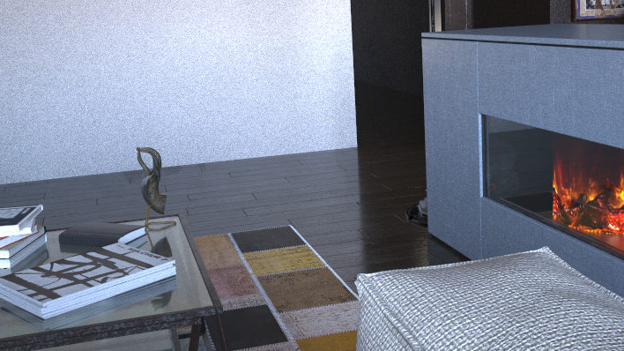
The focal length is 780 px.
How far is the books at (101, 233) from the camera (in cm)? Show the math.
Edges: (59, 235), (145, 235)
True size ≈ 22.1 cm
Size in pixels = 145 - 59 = 86 px
Distance from the camera = focal length * true size / size in pixels = 780 * 22.1 / 86 = 200.4 cm
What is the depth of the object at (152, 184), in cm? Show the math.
Edges: (151, 147), (160, 230)
True size ≈ 22.0 cm
Size in pixels = sqrt((160 - 151)^2 + (230 - 147)^2) = 83 px
Distance from the camera = focal length * true size / size in pixels = 780 * 22.0 / 83 = 206.7 cm
